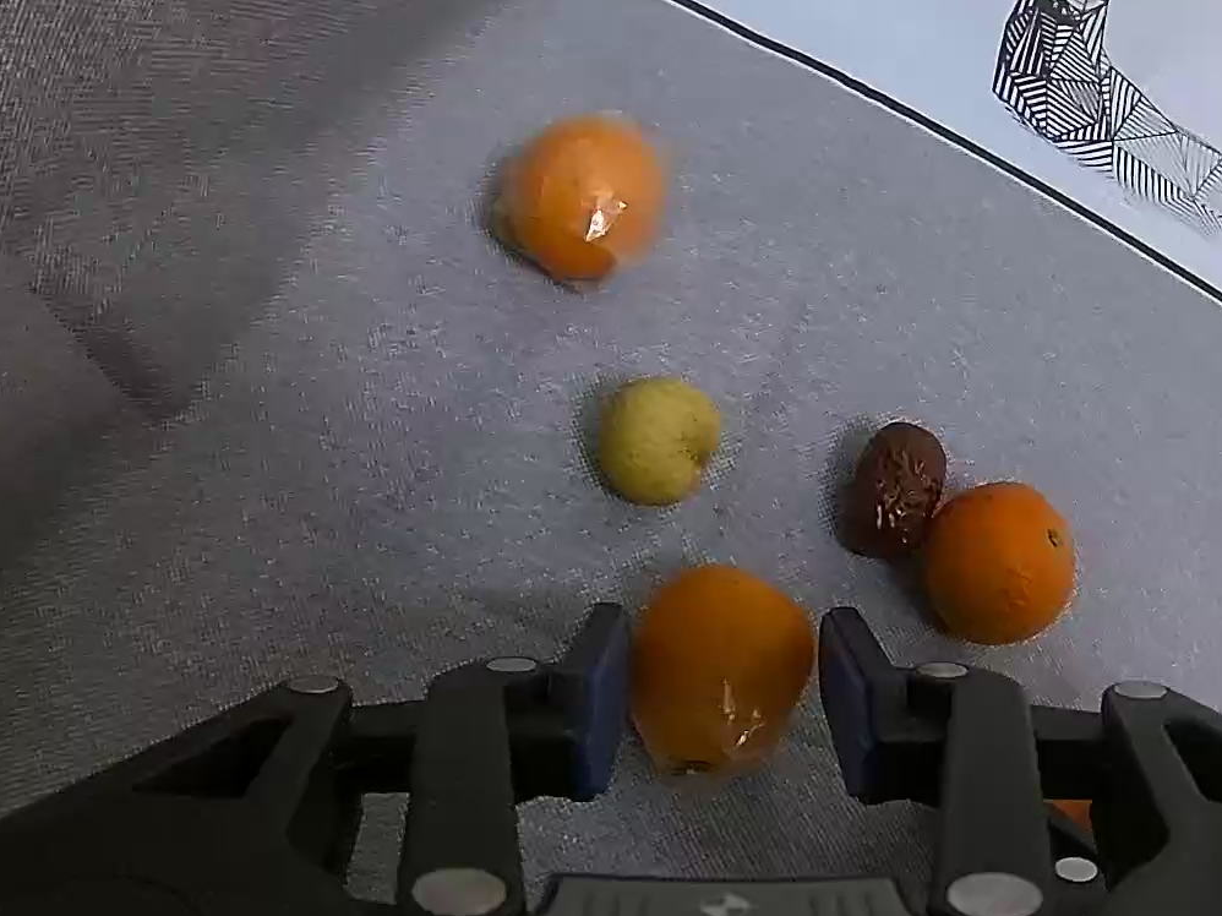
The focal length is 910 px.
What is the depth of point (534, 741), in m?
0.096
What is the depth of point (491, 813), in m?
0.071
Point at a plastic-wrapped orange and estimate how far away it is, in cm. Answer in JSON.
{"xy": [718, 668], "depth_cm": 14.8}
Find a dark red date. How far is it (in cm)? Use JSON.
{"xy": [892, 490], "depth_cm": 20.4}
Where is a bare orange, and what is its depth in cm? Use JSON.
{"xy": [999, 563], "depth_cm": 19.1}
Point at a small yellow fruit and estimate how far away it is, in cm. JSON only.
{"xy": [659, 441], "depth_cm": 18.7}
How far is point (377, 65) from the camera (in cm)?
19.0
